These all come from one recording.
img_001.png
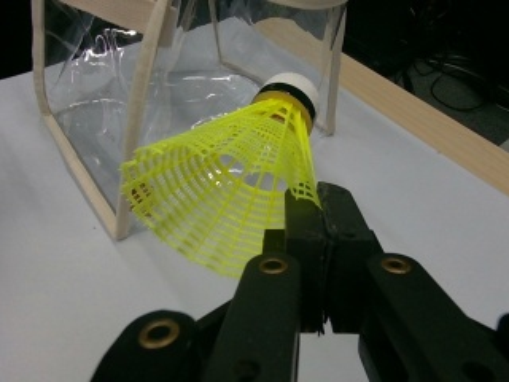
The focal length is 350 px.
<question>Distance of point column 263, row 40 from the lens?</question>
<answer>Approximately 1.7 feet</answer>
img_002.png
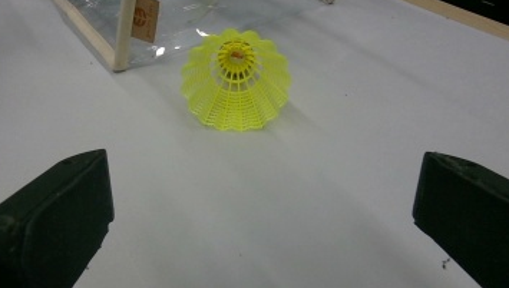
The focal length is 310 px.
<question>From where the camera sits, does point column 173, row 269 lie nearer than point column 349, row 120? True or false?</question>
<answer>True</answer>
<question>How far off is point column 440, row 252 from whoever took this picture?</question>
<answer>Approximately 0.5 feet</answer>
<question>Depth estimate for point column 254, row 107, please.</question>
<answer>Approximately 0.7 feet</answer>
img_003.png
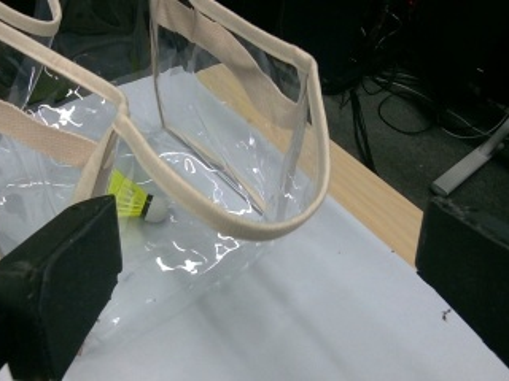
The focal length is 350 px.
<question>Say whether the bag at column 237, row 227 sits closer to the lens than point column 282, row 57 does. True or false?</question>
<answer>True</answer>
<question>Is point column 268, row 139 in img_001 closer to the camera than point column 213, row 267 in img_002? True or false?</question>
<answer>True</answer>
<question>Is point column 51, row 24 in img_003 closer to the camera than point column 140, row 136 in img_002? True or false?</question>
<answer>False</answer>
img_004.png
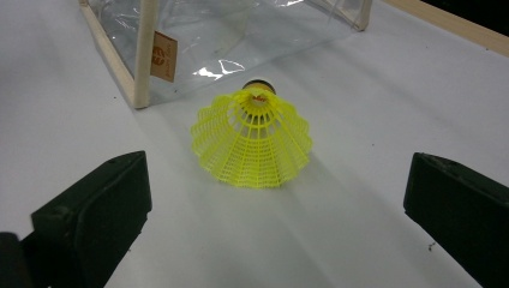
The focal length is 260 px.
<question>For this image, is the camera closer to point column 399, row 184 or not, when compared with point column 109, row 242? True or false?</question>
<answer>False</answer>
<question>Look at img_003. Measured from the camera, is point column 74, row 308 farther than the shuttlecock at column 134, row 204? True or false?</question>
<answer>False</answer>
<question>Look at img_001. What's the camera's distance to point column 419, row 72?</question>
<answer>Approximately 5.2 feet</answer>
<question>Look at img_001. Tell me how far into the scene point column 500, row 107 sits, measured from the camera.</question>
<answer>Approximately 4.7 feet</answer>
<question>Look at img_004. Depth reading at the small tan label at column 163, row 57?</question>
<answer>Approximately 0.6 feet</answer>
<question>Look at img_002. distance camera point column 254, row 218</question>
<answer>Approximately 0.5 feet</answer>
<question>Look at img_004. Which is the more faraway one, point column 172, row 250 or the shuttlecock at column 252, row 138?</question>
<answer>The shuttlecock at column 252, row 138</answer>
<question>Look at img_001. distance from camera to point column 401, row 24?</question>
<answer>Approximately 4.7 feet</answer>
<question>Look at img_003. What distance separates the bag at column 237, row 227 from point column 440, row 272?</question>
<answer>Approximately 0.2 feet</answer>
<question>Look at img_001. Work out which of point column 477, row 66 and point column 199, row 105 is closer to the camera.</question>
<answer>Point column 199, row 105</answer>
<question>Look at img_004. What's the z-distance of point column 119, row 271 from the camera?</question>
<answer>Approximately 0.4 feet</answer>
